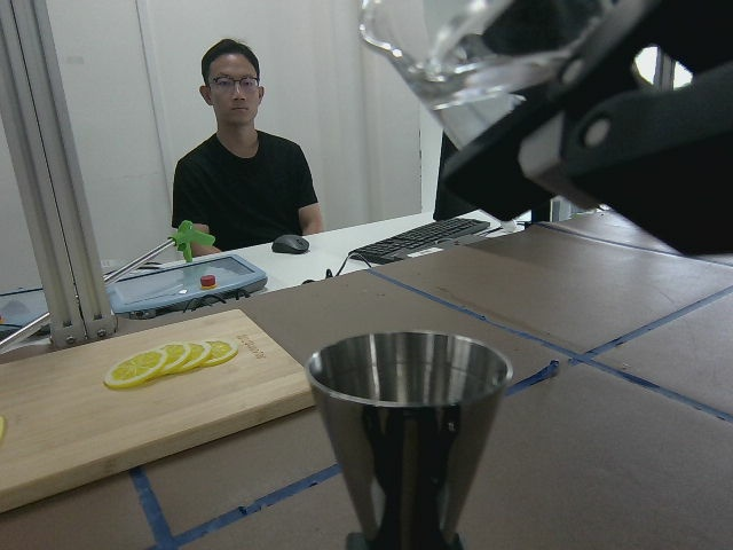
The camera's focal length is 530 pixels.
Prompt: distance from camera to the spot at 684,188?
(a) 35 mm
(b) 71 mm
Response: b

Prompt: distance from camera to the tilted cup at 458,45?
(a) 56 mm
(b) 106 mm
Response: b

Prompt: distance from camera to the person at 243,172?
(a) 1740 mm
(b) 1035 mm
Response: a

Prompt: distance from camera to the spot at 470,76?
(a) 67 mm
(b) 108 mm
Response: b

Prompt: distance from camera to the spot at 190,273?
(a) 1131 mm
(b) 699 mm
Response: a

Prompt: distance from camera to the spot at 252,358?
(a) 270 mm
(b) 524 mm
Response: b

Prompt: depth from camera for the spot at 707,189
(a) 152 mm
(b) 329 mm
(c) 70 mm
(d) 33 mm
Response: c

